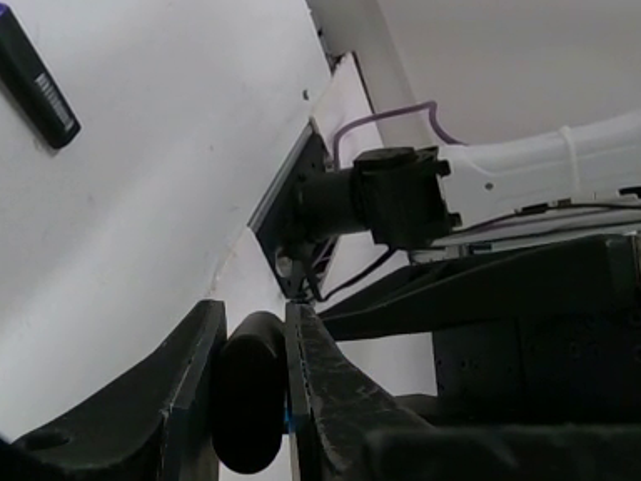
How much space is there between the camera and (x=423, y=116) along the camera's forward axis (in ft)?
2.958

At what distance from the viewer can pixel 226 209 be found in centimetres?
51.6

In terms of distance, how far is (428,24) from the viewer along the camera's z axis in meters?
0.836

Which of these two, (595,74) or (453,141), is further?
(453,141)

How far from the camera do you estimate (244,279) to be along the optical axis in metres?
0.522

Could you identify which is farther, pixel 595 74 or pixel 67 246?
pixel 595 74

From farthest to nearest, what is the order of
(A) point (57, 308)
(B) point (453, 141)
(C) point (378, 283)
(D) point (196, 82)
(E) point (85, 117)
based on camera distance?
1. (B) point (453, 141)
2. (D) point (196, 82)
3. (E) point (85, 117)
4. (A) point (57, 308)
5. (C) point (378, 283)

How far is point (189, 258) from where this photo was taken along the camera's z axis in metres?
0.460

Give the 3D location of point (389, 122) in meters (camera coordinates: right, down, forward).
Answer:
(0.094, -0.162, 0.909)

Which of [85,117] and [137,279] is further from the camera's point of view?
[137,279]

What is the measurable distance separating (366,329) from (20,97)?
8.96 inches

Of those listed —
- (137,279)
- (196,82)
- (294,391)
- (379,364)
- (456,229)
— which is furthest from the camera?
(379,364)

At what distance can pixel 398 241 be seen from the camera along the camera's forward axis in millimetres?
571

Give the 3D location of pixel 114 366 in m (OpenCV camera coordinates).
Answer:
(-0.121, 0.074, 0.374)

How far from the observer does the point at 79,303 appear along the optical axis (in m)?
0.355

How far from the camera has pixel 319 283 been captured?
0.652 metres

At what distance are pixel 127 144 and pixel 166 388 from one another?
0.347 meters

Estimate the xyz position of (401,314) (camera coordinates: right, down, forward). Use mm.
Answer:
(26, 24, 214)

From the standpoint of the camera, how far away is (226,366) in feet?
0.375

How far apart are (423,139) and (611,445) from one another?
0.905 metres

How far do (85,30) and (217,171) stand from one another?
0.506 ft

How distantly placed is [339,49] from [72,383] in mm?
605

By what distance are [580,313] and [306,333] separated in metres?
0.117
